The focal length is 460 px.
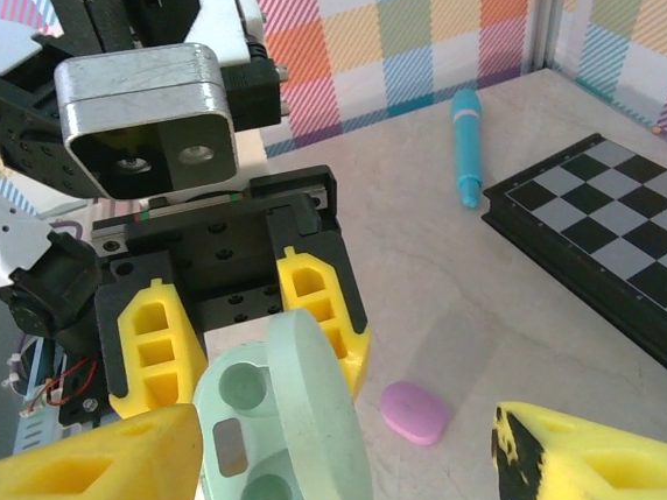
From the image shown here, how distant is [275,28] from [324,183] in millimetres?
562

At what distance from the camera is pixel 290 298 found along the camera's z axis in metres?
0.162

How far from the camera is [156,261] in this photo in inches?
6.81

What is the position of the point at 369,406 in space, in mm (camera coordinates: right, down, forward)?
(33, 145, 422)

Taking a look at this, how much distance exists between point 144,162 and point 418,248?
1.467ft

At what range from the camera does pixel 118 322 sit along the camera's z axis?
0.159m

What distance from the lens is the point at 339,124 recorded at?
80.2 cm

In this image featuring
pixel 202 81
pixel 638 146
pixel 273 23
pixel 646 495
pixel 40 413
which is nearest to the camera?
pixel 646 495

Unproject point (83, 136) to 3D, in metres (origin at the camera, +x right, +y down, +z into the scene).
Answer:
(-0.060, -0.027, 0.110)

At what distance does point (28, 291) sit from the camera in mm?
413

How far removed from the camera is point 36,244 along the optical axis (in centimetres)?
41.6

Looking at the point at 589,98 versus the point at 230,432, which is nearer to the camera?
the point at 230,432

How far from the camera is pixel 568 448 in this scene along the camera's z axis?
0.068 meters

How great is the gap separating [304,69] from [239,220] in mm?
603

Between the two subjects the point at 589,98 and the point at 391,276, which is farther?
the point at 589,98

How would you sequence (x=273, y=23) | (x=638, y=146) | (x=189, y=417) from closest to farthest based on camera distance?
(x=189, y=417)
(x=638, y=146)
(x=273, y=23)

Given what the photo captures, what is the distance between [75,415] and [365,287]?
329mm

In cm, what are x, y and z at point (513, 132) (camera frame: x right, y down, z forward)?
(26.4, -17.2, 66.7)

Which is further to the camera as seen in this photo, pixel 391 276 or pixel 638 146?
pixel 638 146

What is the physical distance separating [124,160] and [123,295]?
0.204ft

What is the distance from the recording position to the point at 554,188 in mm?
514

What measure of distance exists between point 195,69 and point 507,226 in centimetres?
47.1

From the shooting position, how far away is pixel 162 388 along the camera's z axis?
0.152m
